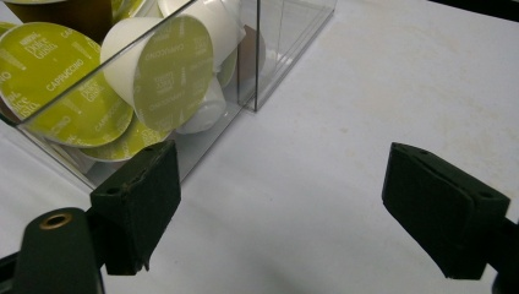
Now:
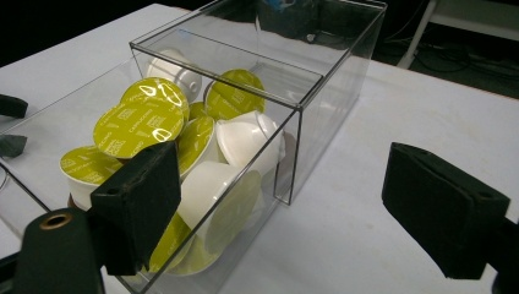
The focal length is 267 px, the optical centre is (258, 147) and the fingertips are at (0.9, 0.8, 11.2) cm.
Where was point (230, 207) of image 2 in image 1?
[168, 64]
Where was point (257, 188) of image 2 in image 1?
[210, 59]
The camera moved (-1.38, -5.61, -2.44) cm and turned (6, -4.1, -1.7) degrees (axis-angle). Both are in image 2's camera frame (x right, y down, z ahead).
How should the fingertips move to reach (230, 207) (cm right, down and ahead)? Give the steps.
Match in image 1: (168, 64)
Lens distortion: small
With the camera's turn undone = (168, 64) rotated by (-6, 4.1, 1.7) degrees = (193, 93)
Disparity in y = 93 - 207 = -114 px
Pixels from centre = 93 - 147 = -54 px
Depth = (focal length * move down - pixels from centre * move ahead) / disparity = (267 * (-5.61) - (-54) * (-2.44)) / (-114) = (-1497.87 - 131.76) / (-114) = -1629.63 / (-114) = 14.3 cm
Right of the camera = (x - centre x) * depth / focal length = (230 - 258) * 14.3 / 267 = -1.5 cm
Down from the camera = (y - centre y) * depth / focal length = (207 - 147) * 14.3 / 267 = 3.2 cm
From the fingertips = (right, down, depth) - fingertips = (-1.5, 3.2, 14.3) - (0.9, 0.8, 11.2) = (-2.4, 2.4, 3.1) cm
Between the fingers? no
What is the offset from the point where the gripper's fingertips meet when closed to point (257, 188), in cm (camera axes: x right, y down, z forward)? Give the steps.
Match in image 1: (210, 59)
Lens distortion: small
With the camera's turn undone = (210, 59) rotated by (-6, 4.1, 1.7) degrees = (233, 89)
Disparity in y = 89 - 188 = -99 px
Pixels from centre = 89 - 147 = -58 px
Depth = (focal length * move down - pixels from centre * move ahead) / disparity = (267 * (-5.61) - (-58) * (-2.44)) / (-99) = (-1497.87 - 141.52) / (-99) = -1639.39 / (-99) = 16.6 cm
Right of the camera = (x - centre x) * depth / focal length = (257 - 258) * 16.6 / 267 = -0.1 cm
Down from the camera = (y - centre y) * depth / focal length = (188 - 147) * 16.6 / 267 = 2.5 cm
From the fingertips = (right, down, depth) - fingertips = (-0.1, 2.5, 16.6) - (0.9, 0.8, 11.2) = (-1.0, 1.7, 5.4) cm
Between the fingers? no
